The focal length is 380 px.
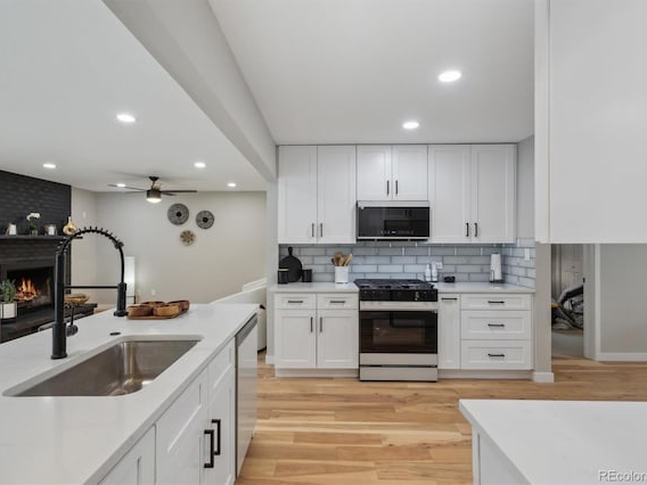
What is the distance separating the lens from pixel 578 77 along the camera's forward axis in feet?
2.53

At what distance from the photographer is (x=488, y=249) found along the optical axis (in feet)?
14.3

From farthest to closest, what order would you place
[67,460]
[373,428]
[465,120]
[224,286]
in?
[224,286], [465,120], [373,428], [67,460]

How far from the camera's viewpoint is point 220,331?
1815mm

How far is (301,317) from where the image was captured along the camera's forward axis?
3.76m

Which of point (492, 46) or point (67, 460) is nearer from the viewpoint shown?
point (67, 460)

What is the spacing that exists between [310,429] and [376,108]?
246cm

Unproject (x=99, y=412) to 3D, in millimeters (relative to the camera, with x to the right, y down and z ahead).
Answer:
(-549, 417, 906)

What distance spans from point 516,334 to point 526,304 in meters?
0.30

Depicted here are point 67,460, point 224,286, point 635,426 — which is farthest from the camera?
point 224,286

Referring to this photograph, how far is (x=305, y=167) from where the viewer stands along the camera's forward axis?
4019 mm

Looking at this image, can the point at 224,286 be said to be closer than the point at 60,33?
No

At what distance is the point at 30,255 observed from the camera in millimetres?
5771

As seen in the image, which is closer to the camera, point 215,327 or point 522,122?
point 215,327

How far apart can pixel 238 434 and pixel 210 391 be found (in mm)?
679

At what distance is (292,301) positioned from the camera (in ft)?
12.3

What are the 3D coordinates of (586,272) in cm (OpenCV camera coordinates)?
(317, 37, 474)

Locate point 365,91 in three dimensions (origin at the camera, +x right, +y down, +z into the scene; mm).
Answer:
(287, -1056, 2669)

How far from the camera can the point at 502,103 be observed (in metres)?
2.94

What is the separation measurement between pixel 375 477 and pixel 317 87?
8.04 ft

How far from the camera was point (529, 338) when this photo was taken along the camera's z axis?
12.3 ft

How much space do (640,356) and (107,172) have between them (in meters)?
7.23

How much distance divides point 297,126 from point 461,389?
9.27 feet
